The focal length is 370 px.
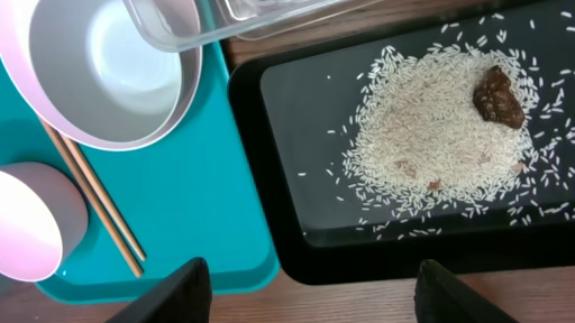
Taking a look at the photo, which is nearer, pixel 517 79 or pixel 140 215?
pixel 517 79

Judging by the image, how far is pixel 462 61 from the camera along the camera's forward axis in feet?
0.808

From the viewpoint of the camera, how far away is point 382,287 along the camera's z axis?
0.336 m

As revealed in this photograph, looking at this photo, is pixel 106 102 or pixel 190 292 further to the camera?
pixel 106 102

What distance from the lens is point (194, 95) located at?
0.291 metres

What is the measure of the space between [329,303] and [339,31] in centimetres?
25.2

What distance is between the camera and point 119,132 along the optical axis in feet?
1.015

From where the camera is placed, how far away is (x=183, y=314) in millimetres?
81

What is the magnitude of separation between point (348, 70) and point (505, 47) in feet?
0.360

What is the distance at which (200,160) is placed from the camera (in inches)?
13.15

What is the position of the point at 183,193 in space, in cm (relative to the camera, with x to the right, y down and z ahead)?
(-9.7, 3.0, 35.2)

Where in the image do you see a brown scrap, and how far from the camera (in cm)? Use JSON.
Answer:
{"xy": [498, 95], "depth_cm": 24.1}

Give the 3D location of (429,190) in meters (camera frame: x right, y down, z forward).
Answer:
(0.114, 0.023, 0.287)

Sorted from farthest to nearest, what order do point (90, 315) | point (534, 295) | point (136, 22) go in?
point (90, 315), point (534, 295), point (136, 22)

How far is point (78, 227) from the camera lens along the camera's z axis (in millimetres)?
366

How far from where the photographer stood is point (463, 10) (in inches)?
9.25

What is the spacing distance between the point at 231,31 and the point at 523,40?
0.641 feet

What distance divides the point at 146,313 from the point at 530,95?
27.4cm
